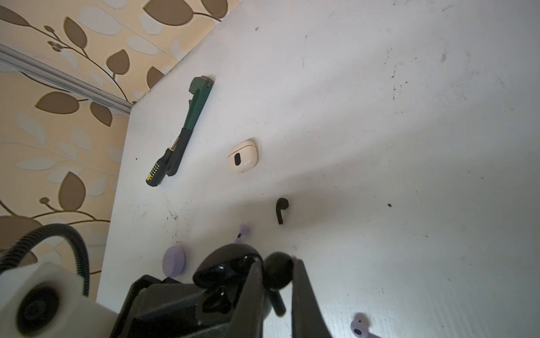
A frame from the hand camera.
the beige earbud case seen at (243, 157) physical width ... 2 in
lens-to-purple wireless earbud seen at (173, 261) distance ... 13 in
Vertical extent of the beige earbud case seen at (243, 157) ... 1 in
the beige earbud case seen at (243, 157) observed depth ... 12 in
